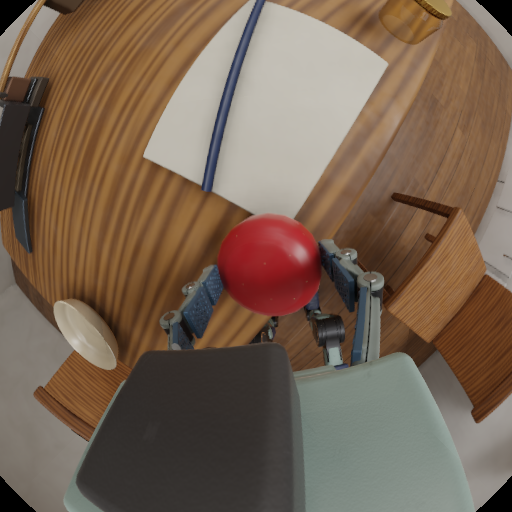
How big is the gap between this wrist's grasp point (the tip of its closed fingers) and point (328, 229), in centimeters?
9.6

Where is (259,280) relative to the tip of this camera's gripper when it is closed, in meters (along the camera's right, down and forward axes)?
(-0.008, 0.006, -0.007)

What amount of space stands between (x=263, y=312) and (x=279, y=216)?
0.089 meters

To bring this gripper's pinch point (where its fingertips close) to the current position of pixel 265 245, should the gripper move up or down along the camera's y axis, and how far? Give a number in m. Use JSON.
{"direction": "up", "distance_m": 0.022}

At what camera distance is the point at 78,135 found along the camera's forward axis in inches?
7.10

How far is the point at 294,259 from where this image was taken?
15.4 centimetres

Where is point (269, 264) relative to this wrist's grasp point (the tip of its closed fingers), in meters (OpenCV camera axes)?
(0.000, -0.007, -0.013)

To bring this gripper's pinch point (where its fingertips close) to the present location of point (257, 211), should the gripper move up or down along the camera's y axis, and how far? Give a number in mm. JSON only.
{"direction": "up", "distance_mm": 61}

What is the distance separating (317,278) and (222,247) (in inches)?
3.35

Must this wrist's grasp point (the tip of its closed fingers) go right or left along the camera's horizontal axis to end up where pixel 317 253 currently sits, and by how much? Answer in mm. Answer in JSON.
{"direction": "right", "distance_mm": 40}

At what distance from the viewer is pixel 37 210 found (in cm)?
22.8

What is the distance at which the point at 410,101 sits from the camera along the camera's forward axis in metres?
0.146

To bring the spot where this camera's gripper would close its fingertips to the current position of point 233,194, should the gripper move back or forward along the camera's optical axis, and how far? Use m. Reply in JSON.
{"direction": "forward", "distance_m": 0.033}

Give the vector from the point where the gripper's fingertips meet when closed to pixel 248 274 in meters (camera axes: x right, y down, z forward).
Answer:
(-0.017, 0.001, -0.004)

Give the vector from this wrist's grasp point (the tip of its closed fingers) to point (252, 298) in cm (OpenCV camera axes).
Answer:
(-1.4, 2.4, 0.7)

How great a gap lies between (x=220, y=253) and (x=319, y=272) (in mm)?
87

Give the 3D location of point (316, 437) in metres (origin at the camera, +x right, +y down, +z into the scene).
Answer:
(0.012, 0.036, 0.028)

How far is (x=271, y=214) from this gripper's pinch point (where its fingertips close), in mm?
50

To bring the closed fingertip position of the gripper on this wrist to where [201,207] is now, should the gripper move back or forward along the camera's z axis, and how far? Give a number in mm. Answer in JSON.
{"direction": "forward", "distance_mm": 46}

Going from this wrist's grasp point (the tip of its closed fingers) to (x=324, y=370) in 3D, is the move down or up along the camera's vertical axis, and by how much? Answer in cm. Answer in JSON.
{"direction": "down", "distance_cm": 1.8}
